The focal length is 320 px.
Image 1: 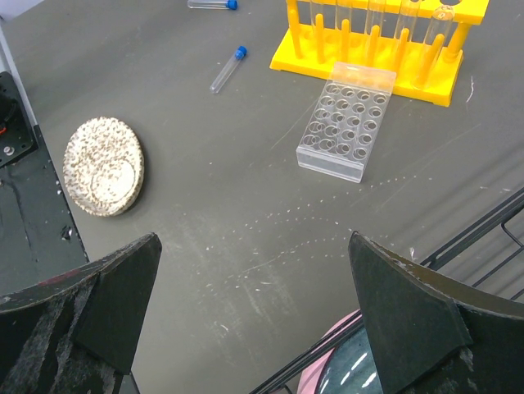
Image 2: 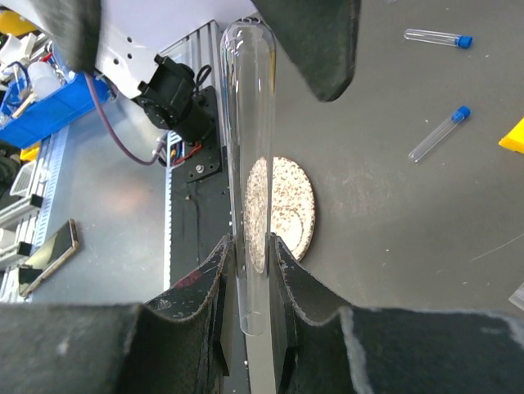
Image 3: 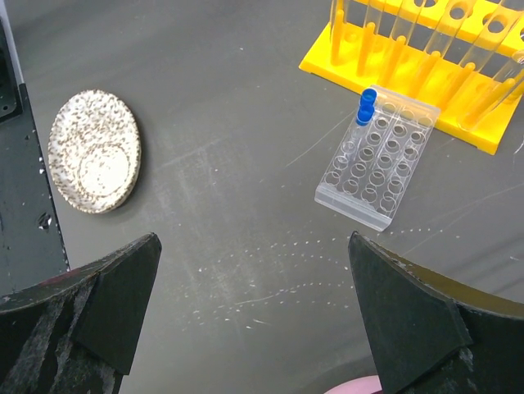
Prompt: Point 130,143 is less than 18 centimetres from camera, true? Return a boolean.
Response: false

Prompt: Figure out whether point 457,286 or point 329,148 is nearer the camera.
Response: point 457,286

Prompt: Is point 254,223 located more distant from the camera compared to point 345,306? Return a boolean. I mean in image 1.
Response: true

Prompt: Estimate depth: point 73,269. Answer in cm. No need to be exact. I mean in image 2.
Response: approximately 60 centimetres

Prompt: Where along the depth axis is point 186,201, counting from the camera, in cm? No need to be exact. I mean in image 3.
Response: approximately 36 centimetres

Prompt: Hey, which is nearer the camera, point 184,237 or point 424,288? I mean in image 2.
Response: point 424,288

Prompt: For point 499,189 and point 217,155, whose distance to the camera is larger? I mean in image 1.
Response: point 217,155

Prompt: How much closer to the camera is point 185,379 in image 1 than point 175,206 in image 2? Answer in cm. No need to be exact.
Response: 21 centimetres

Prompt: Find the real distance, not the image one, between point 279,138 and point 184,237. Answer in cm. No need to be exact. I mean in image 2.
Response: approximately 21 centimetres

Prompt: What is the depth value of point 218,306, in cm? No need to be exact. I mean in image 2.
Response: approximately 7 centimetres

